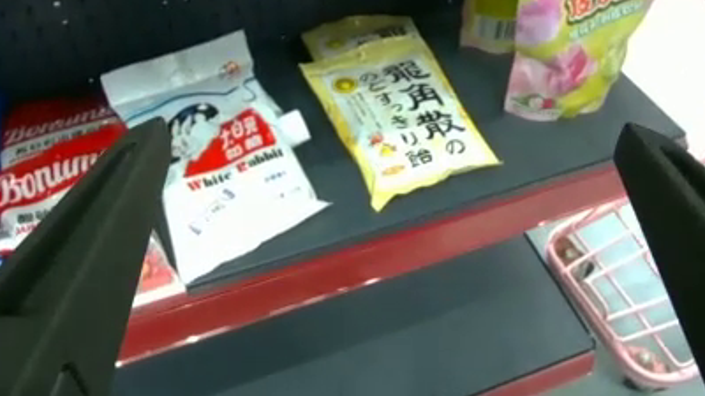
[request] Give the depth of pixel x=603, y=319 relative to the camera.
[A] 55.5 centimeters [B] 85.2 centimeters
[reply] B
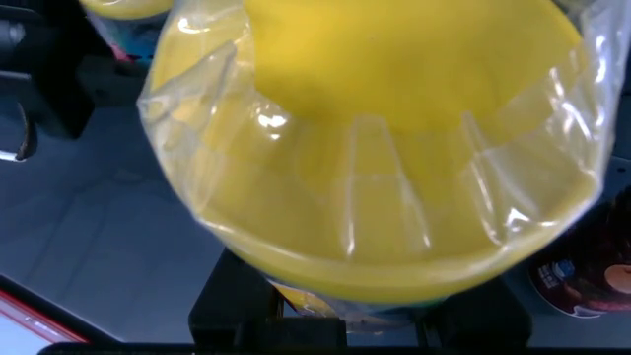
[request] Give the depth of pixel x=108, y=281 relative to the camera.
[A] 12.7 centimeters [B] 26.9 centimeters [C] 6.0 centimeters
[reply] B
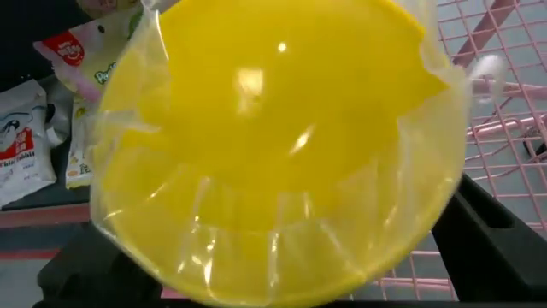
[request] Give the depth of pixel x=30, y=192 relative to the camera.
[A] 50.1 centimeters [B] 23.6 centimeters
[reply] A
